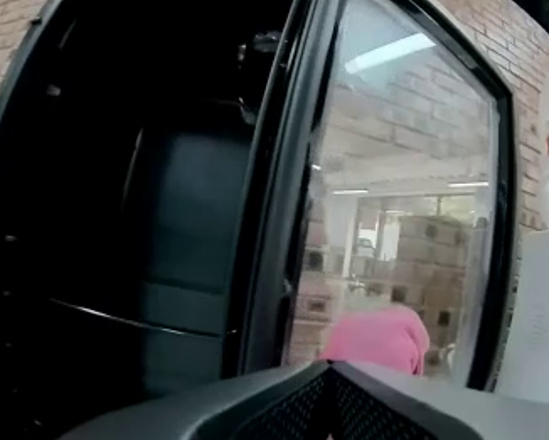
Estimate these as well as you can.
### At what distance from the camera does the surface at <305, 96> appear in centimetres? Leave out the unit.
16.0

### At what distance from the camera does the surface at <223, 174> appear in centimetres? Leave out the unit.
53.5

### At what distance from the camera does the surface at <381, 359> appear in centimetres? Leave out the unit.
11.8

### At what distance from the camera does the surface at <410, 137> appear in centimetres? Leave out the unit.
24.2

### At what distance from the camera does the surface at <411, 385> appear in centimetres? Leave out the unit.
6.9

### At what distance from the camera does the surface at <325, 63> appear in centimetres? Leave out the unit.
17.3

